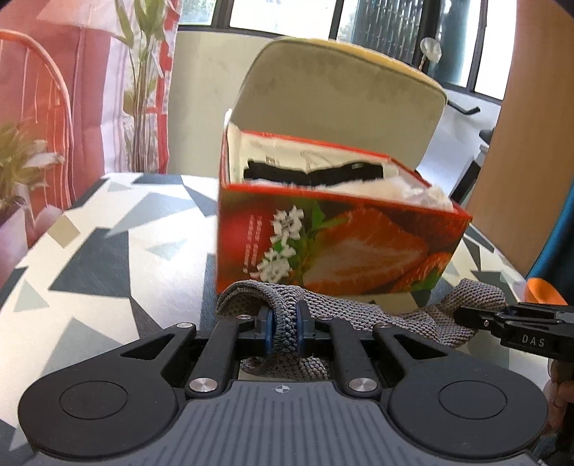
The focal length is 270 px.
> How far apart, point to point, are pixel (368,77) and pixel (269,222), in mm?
356 mm
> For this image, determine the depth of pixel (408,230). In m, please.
0.279 m
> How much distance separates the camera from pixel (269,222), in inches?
9.5 in
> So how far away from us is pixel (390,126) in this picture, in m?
0.495 m
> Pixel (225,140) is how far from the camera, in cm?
34.7 cm
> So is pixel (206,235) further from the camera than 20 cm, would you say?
Yep
